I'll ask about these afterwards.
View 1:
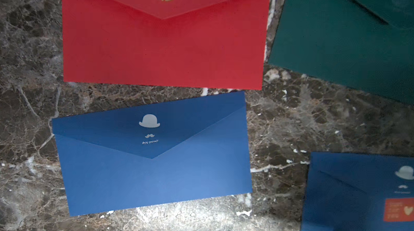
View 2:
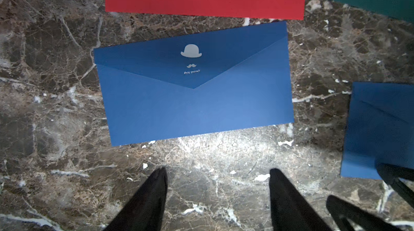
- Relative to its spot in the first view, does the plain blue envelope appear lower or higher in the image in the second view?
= higher
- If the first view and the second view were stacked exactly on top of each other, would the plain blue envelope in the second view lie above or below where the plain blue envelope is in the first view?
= above
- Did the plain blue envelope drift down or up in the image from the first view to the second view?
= up
